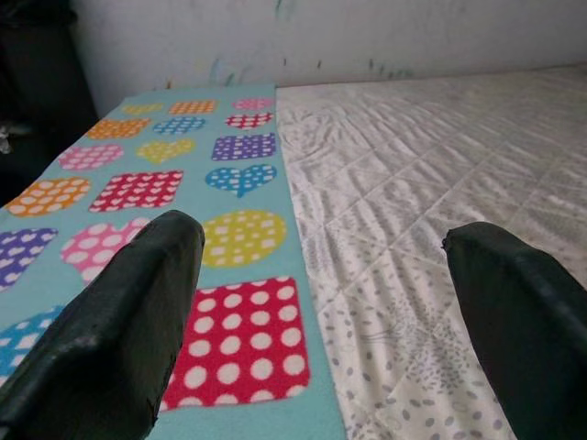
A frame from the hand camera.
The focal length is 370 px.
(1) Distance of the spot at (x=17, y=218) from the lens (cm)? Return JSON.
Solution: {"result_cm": 58.9}
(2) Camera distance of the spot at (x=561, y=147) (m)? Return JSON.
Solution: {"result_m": 0.705}
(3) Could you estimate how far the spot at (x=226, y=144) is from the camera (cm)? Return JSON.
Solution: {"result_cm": 82.1}
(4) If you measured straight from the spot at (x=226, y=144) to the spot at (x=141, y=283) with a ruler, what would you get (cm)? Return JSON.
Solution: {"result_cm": 78.5}
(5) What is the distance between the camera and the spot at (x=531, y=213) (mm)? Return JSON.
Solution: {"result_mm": 507}
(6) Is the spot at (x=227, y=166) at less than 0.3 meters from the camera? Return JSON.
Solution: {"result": false}
